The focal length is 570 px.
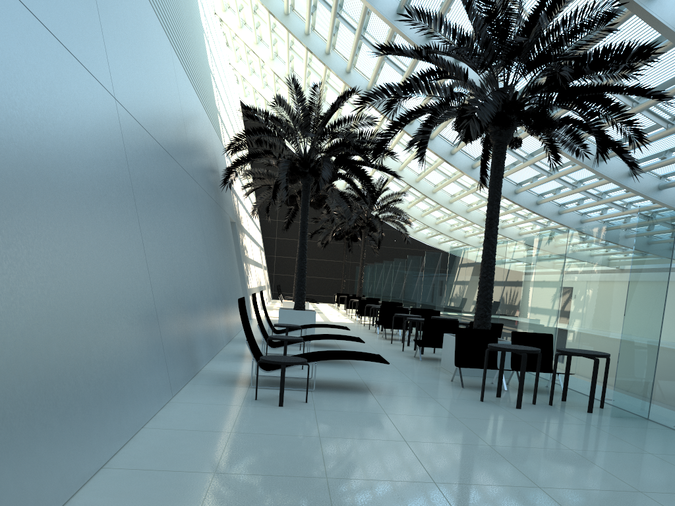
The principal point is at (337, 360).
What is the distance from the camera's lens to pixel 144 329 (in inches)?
229

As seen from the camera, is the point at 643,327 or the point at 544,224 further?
the point at 544,224

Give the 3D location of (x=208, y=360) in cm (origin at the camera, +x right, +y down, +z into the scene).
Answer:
(-212, 0, 945)

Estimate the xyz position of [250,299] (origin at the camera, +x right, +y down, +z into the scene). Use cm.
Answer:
(-308, -213, 2024)

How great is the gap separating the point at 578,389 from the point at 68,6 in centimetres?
827

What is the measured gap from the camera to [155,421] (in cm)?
552

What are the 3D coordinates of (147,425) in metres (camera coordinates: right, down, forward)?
(-1.77, 0.61, 5.36)

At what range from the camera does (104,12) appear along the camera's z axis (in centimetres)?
623

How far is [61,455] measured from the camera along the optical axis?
11.5ft

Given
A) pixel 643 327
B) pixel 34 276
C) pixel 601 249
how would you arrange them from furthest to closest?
pixel 601 249, pixel 643 327, pixel 34 276

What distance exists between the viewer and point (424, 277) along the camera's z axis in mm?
18324

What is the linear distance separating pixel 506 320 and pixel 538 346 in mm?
3116

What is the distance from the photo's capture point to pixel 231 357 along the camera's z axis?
10211 millimetres

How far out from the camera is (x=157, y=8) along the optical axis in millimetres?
9915

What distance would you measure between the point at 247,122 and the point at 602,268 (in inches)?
1363

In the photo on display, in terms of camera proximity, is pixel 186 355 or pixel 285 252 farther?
pixel 285 252

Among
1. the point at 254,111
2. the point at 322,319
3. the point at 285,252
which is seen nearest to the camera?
the point at 254,111

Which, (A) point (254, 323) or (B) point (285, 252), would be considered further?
(B) point (285, 252)

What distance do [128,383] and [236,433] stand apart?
1049mm

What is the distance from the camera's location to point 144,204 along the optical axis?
666cm

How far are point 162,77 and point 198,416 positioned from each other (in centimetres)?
634

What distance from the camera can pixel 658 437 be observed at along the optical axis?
6.44m

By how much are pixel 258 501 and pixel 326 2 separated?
60.0ft
